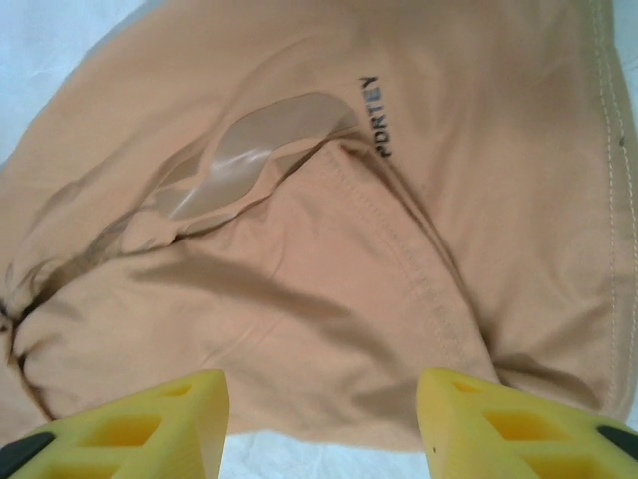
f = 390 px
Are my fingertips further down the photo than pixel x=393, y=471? no
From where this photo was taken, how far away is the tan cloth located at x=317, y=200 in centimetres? about 17.6 centimeters
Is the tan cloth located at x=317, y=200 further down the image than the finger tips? no
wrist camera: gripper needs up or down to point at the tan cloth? up
